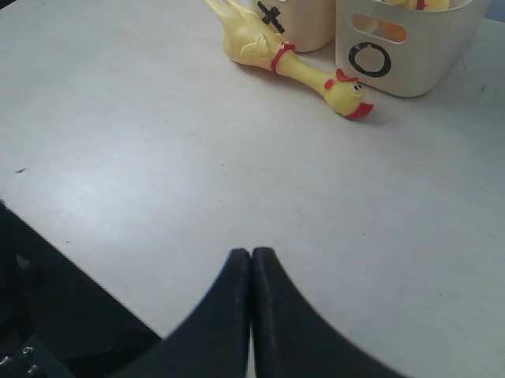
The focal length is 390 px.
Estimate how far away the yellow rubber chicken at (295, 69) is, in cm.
59.4
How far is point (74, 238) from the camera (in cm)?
48.7
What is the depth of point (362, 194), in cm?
47.9
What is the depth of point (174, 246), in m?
0.464
